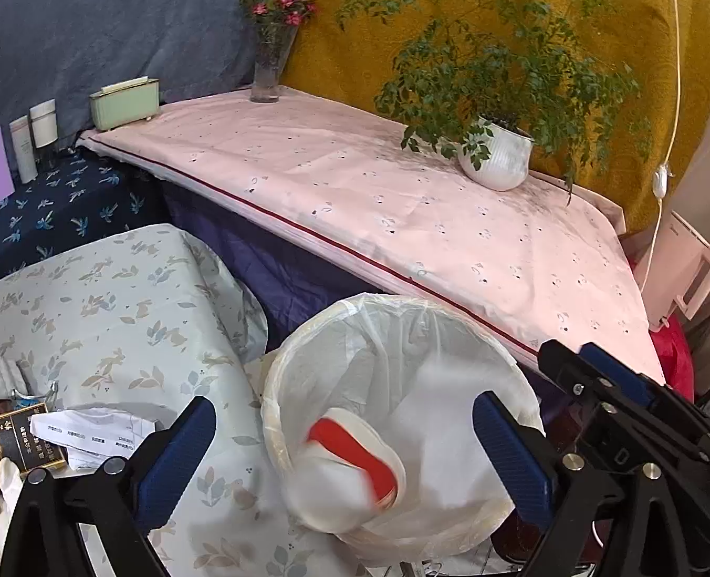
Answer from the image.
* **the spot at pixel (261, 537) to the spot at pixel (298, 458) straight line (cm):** 6.6
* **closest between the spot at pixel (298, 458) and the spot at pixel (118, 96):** spot at pixel (298, 458)
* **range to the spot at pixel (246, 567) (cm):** 13.9
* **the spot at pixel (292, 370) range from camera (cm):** 27.2
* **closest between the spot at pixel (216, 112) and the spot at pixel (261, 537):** spot at pixel (261, 537)
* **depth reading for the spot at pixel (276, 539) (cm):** 15.8
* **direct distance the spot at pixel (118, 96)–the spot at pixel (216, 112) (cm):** 28.6
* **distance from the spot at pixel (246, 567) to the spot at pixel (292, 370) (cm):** 17.0
